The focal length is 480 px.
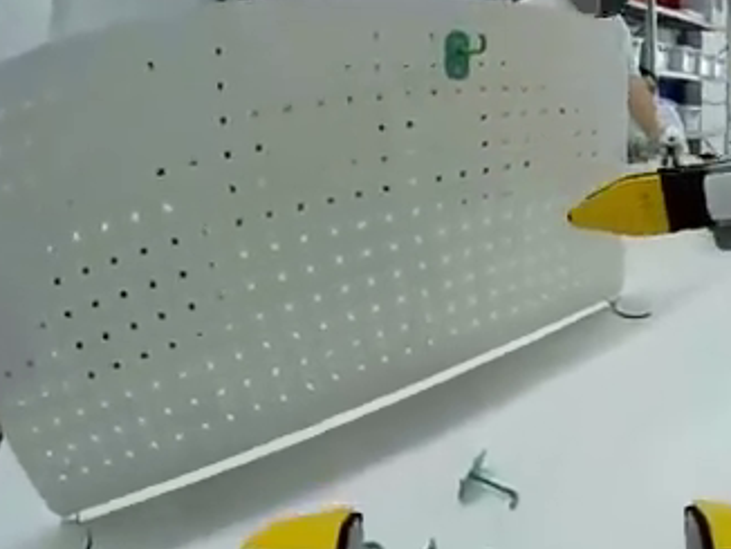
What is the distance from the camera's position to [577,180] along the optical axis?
1.576 ft

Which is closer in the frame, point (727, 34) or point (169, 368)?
point (169, 368)

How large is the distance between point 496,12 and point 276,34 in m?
0.206

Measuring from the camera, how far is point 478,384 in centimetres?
45.9

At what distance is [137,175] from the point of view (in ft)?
1.040

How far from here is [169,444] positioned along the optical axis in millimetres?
375

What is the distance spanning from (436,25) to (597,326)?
389 mm

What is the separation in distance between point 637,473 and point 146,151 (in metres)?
0.438

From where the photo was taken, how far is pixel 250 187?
354 mm

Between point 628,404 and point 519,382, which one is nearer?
point 628,404

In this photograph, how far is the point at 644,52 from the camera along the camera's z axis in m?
2.926

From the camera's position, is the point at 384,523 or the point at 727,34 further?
the point at 727,34

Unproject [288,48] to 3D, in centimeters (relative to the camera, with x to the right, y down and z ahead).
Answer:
(-6.9, -16.9, 33.3)

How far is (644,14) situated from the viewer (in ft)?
9.307

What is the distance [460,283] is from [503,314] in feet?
0.236

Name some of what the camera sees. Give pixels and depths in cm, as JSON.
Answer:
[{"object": "white pegboard mounting plate", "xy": [236, 236], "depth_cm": 36.0}, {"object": "white table", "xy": [685, 393], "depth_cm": 36.3}]

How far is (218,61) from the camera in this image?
1.038ft

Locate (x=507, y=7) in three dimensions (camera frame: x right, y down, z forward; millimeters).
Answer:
(118, -258, 389)
